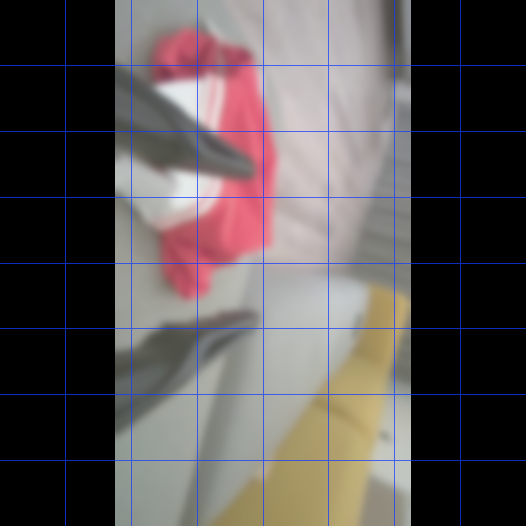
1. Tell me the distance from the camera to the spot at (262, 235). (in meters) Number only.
0.32
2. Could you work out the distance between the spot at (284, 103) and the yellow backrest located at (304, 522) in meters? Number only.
1.37
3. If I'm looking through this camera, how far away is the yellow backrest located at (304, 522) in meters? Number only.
0.97
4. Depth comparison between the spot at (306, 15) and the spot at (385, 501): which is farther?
spot at (385, 501)
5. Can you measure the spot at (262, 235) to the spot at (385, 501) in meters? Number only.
1.89
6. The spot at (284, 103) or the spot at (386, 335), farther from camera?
spot at (386, 335)
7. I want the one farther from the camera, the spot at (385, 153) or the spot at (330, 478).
spot at (385, 153)
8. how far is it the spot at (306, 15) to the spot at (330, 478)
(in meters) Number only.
1.70
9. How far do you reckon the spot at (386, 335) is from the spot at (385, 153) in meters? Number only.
2.07
